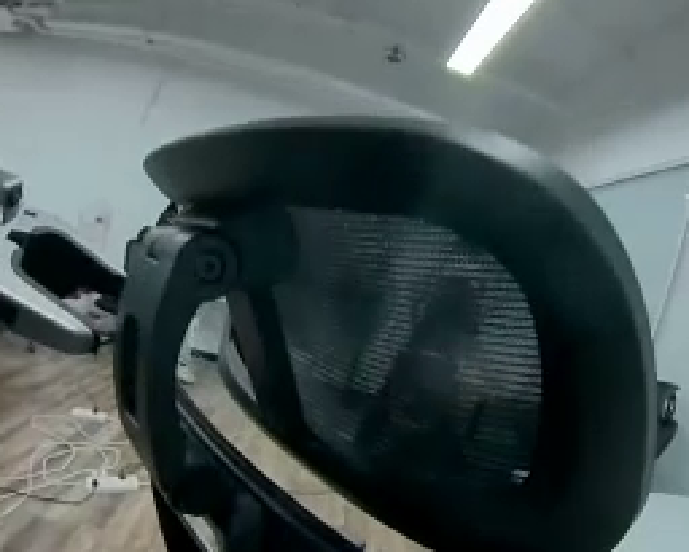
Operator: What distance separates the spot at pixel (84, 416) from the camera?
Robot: That's 79.8 in.
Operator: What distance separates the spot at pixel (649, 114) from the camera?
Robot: That's 86.0 in.
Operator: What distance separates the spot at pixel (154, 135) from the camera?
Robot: That's 151.9 in.
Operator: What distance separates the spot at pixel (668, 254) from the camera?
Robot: That's 68.6 in.
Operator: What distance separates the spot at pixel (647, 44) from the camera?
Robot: That's 92.2 in.
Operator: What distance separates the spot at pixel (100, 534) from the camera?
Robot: That's 48.0 in.
